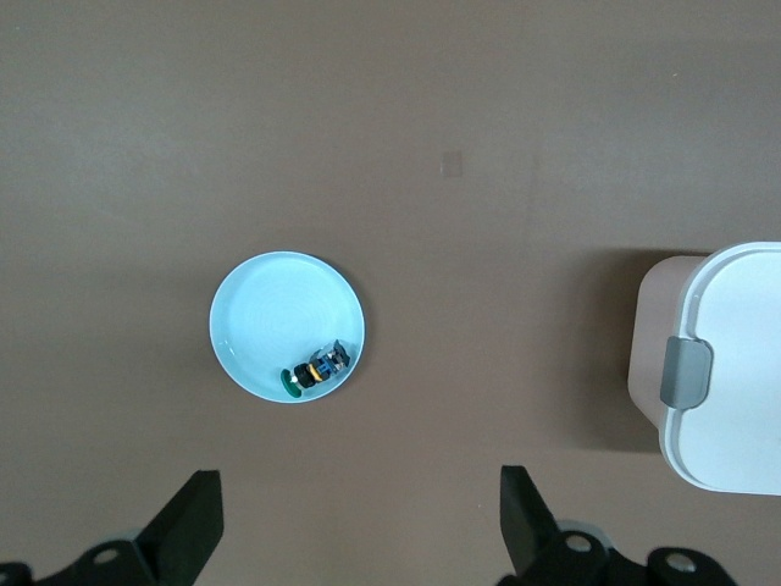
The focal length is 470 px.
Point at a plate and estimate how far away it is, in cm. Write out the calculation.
Location: (264, 311)
Endpoints: (209, 327), (365, 327)
Size in the image = 365 − 209 = 156 px
Actual size ≈ 18.6 cm
Depth = focal length × actual size / size in the image = 470 × 18.6 / 156 = 56.0 cm
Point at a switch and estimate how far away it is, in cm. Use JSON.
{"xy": [316, 364], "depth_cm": 55.0}
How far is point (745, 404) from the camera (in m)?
0.421
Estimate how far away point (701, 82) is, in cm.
51.9
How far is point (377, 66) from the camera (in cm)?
52.4
